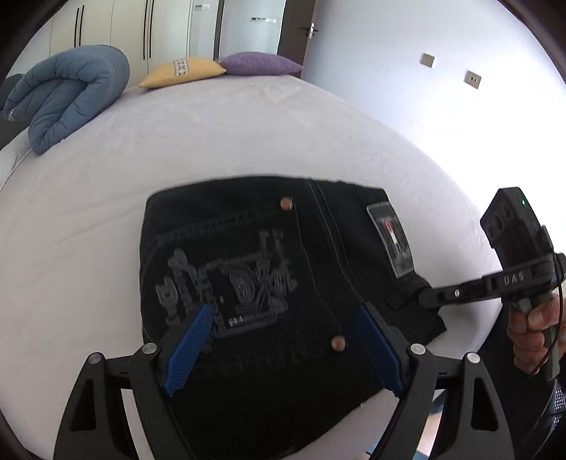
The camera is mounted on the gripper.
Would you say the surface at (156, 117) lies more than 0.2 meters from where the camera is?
yes
